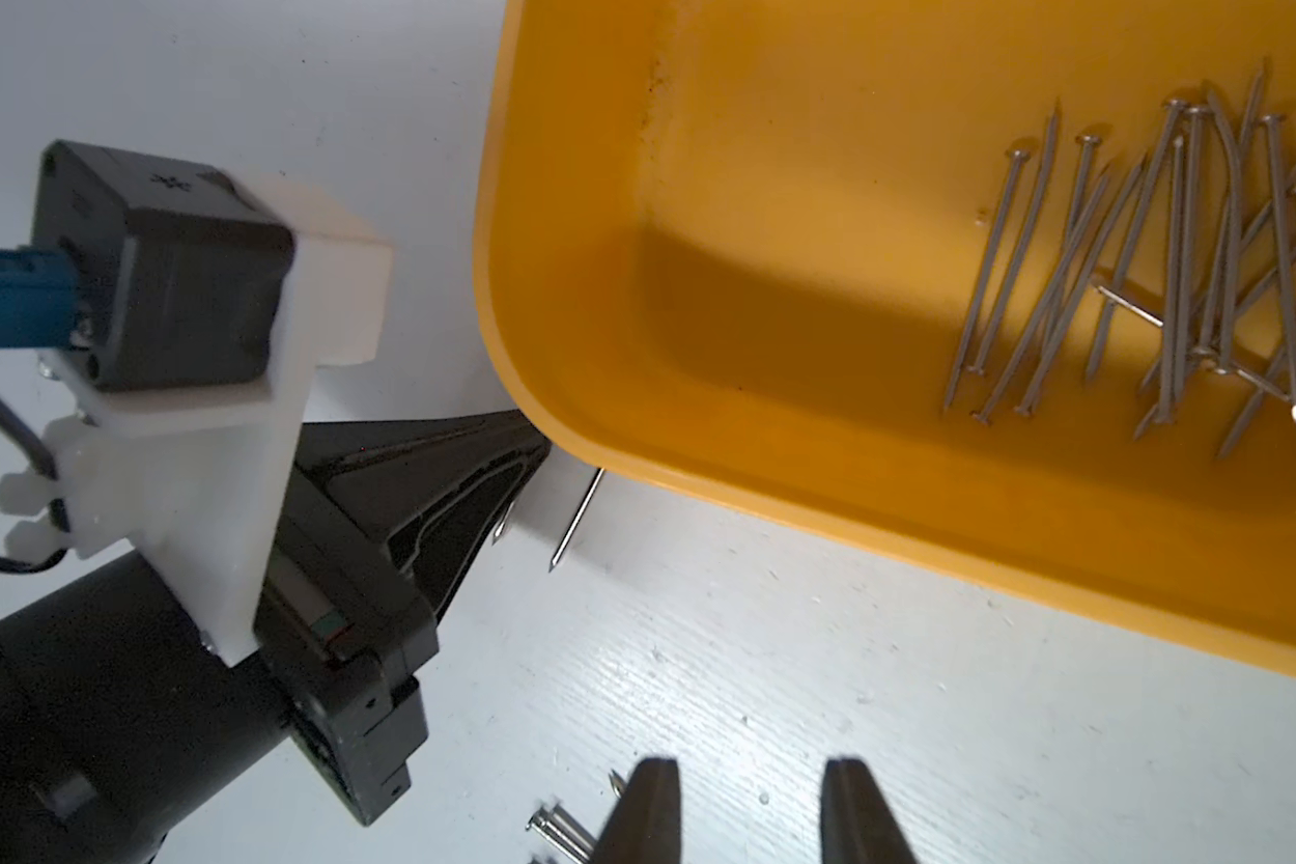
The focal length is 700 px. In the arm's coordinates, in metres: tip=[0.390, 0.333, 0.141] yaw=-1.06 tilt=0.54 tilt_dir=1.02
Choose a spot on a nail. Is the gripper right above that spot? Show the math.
Nail: at (1016, 154)
Going straight down, the gripper lands at: (865, 571)
Offset right in the image ≈ 0.043 m
Offset up in the image ≈ 0.115 m
Image right, in the arm's axes = (cos(yaw), sin(yaw)) = (cos(-1.06), sin(-1.06)) = (0.489, -0.872)
Image up, in the arm's axes = (-sin(yaw), cos(yaw)) = (0.872, 0.489)
Move = offset right × image right + offset up × image up = 0.043 × (0.489, -0.872) + 0.115 × (0.872, 0.489) = (0.121, 0.019) m
New position = tip + move = (0.390, 0.333) + (0.121, 0.019) = (0.511, 0.352) m
Length of the move = √(0.121² + 0.019²) = 0.122 m
Lined up (within 0.02 m)? 0.122 ≥ 0.02, so no
